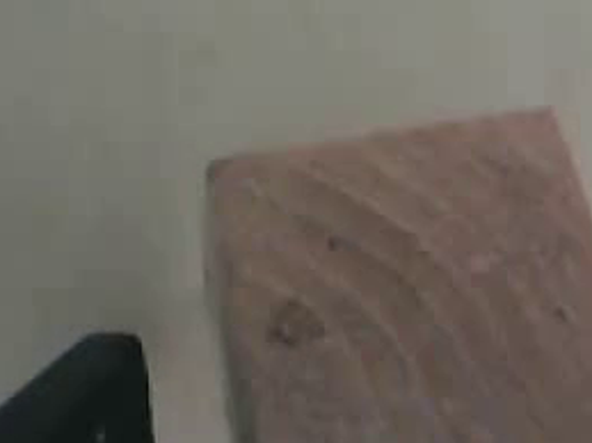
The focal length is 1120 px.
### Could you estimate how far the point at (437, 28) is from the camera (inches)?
7.0

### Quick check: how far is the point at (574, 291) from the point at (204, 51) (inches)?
3.1

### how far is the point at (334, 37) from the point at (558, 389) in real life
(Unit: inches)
3.2

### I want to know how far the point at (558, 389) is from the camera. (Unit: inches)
4.4

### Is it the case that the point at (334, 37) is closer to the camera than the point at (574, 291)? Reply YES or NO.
NO.

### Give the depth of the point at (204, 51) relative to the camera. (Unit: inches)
6.8

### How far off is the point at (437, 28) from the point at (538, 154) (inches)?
2.3

